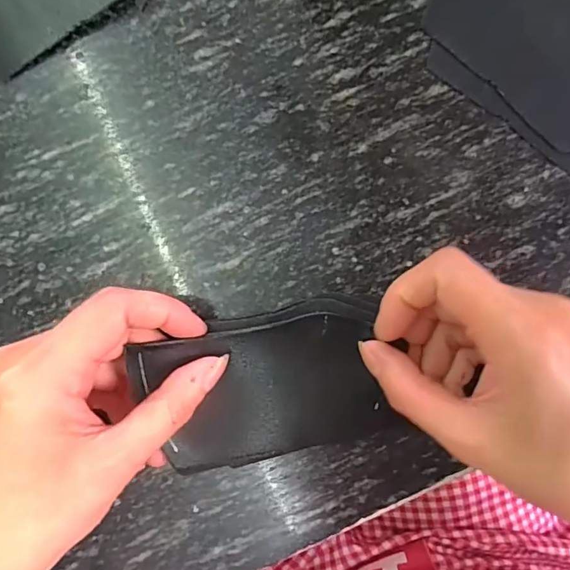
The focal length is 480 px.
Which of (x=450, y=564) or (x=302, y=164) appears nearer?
(x=302, y=164)

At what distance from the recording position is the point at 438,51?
23.0cm

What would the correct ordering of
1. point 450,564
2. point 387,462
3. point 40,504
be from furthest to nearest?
point 450,564 > point 387,462 > point 40,504

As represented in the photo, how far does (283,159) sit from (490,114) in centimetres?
10.3

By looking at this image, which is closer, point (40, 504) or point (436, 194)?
point (40, 504)

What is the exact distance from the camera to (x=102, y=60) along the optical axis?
241 millimetres

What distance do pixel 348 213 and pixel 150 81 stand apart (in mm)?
115

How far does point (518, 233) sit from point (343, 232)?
0.084m

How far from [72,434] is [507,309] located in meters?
0.157

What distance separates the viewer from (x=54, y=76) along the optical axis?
242 mm

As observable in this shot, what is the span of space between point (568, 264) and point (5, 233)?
27.2 centimetres

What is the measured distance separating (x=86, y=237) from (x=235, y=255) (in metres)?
0.073

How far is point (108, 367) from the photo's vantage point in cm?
20.6

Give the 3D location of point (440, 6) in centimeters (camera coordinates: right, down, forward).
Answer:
(7.5, -13.4, 23.1)

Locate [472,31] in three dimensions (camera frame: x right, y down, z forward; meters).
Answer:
(0.091, -0.122, 0.229)

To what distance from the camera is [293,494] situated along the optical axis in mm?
225

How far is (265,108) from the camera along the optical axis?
0.770 feet

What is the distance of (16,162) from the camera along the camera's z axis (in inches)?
9.48

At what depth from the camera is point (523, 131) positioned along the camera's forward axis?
0.739 ft

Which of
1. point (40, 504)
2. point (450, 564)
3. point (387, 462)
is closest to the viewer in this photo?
point (40, 504)

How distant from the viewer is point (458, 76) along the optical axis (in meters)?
0.229

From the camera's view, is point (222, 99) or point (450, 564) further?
point (450, 564)

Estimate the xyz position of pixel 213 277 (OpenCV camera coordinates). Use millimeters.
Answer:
(-34, -3, 233)
